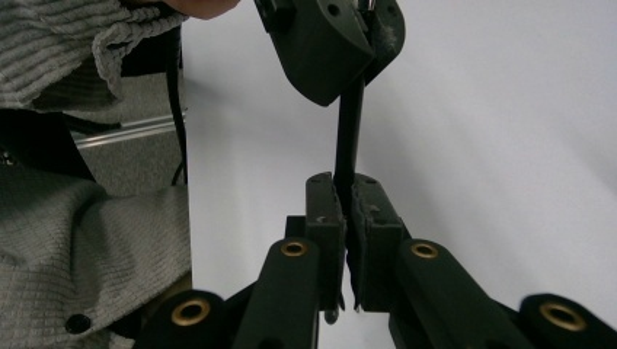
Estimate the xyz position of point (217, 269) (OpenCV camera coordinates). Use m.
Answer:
(-0.056, 0.059, 0.197)

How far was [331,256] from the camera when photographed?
7.7 centimetres

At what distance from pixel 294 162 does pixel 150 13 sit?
13.0cm

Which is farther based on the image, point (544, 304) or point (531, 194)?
point (531, 194)

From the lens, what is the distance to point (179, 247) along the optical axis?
0.988 ft

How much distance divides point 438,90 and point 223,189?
0.657 ft

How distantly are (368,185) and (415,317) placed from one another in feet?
0.139

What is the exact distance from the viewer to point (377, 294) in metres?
0.077

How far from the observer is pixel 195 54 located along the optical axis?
32.7cm

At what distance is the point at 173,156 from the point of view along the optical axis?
3.583 ft

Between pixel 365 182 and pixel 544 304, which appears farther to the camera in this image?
pixel 365 182

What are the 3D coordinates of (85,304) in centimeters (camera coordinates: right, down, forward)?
(-17.6, 10.3, 24.9)

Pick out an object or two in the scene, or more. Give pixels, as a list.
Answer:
- thin black strip (348,137)

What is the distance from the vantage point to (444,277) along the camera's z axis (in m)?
0.060

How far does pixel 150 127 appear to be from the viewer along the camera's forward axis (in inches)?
46.42

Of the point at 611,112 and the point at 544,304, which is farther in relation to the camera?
the point at 611,112

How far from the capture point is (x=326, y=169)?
235 millimetres

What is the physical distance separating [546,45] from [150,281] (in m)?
0.427
